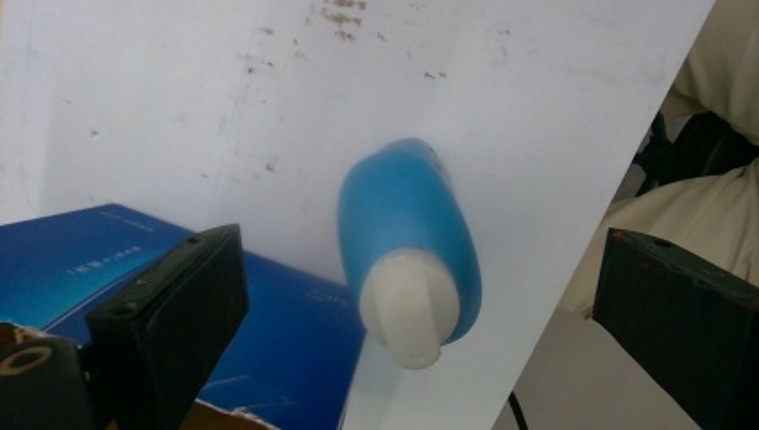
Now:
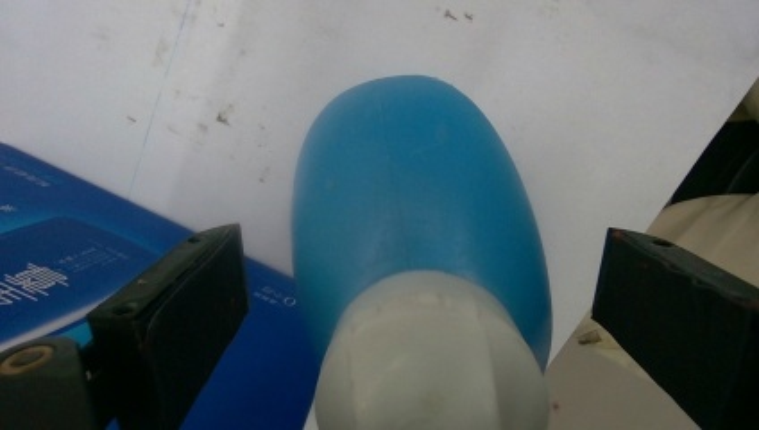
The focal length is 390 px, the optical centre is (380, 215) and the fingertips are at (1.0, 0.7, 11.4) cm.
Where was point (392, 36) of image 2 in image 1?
[389, 96]
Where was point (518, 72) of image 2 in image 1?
[485, 110]
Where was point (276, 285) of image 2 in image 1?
[322, 288]
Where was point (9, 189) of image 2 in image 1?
[131, 235]
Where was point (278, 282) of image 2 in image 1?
[323, 285]
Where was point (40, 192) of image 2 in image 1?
[150, 235]
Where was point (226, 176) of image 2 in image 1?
[276, 210]
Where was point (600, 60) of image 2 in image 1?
[545, 93]
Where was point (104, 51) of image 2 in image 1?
[183, 129]
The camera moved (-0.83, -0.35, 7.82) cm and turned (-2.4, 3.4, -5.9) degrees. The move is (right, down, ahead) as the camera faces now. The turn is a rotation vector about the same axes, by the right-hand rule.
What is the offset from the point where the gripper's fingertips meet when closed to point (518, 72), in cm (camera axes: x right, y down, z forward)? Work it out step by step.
Same point in image 1: (485, 110)
Lens distortion: small
Corrected for the turn = (485, 110) rotated by (2.4, -3.4, 5.9) degrees = (473, 104)
Parallax in x = 473 - 518 = -45 px
Pixels from centre = 473 - 380 = 93 px
Depth = (focal length * move right - pixels from centre * move ahead) / parallax = (390 * (-0.83) - 93 * 7.82) / (-45) = (-323.7 - 727.26) / (-45) = -1050.96 / (-45) = 23.4 cm
Right of the camera = (x - centre x) * depth / focal length = (518 - 380) * 23.4 / 390 = 8.3 cm
Down from the camera = (y - centre y) * depth / focal length = (72 - 215) * 23.4 / 390 = -8.6 cm
Offset = (right, down, depth) - fingertips = (8.3, -8.6, 23.4) - (1.0, 0.7, 11.4) = (7.3, -9.3, 12.0) cm
If I closed now, would that point be between the fingertips? no
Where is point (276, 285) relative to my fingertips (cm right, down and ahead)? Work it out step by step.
Same point in image 1: (322, 288)
Lens distortion: small
Corrected for the turn = (322, 288) rotated by (2.4, -3.4, 5.9) degrees = (292, 264)
Parallax in y = 264 - 285 = -21 px
Pixels from centre = 264 - 215 = 49 px
Depth = (focal length * move down - pixels from centre * move ahead) / parallax = (390 * (-0.35) - 49 * 7.82) / (-21) = (-136.5 - 383.18) / (-21) = -519.68 / (-21) = 24.7 cm
Right of the camera = (x - centre x) * depth / focal length = (276 - 380) * 24.7 / 390 = -6.6 cm
Down from the camera = (y - centre y) * depth / focal length = (285 - 215) * 24.7 / 390 = 4.4 cm
Offset = (right, down, depth) - fingertips = (-6.6, 4.4, 24.7) - (1.0, 0.7, 11.4) = (-7.6, 3.7, 13.3) cm
If I closed now, would that point be between the fingertips? no
